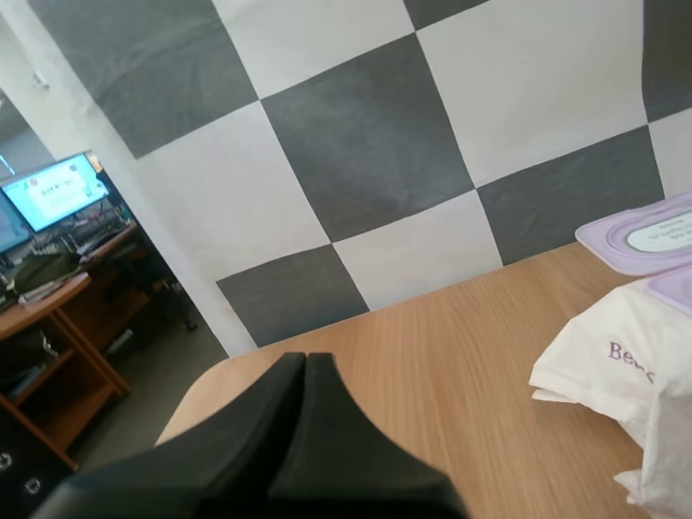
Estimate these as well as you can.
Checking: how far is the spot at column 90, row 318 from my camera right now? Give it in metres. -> 2.267 m
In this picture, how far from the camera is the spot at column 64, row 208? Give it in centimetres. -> 254.9 cm
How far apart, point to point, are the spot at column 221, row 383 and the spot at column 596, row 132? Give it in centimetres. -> 44.7 cm
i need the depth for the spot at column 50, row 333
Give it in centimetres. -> 187.4 cm
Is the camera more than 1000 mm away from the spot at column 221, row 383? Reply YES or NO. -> NO
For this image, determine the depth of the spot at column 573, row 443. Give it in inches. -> 9.0 in
